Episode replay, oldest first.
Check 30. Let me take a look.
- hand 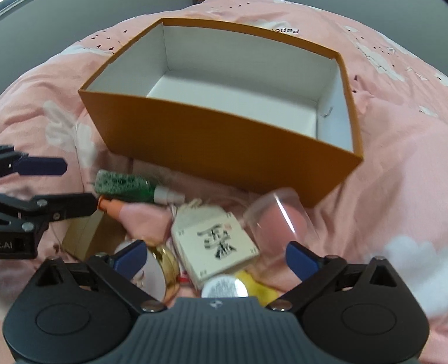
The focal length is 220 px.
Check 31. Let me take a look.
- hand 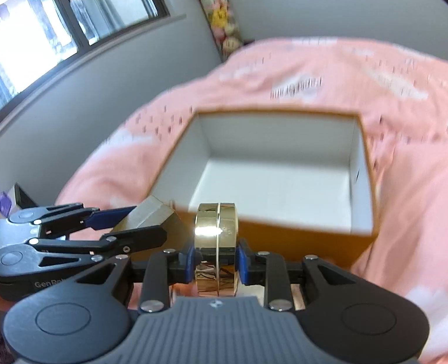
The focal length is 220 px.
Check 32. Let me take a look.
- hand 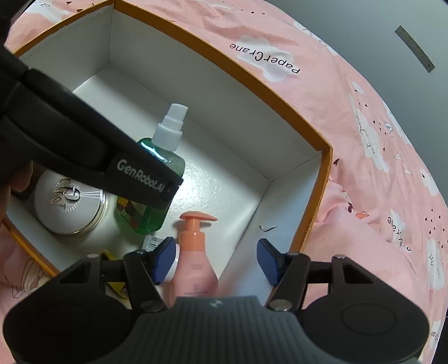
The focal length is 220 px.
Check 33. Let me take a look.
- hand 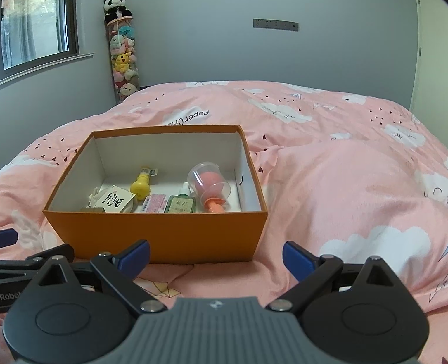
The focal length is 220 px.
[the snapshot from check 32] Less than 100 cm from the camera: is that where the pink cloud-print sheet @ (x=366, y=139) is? yes
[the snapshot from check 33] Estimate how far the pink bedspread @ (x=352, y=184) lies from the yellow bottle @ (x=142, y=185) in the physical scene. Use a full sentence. As the crow flies, the yellow bottle @ (x=142, y=185) to the pink bedspread @ (x=352, y=184) is 34.9 cm.
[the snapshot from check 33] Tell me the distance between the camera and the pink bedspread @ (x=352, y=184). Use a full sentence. From where the picture was taken, the pink bedspread @ (x=352, y=184) is about 26.8 cm away.
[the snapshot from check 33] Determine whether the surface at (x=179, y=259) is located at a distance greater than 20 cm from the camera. yes
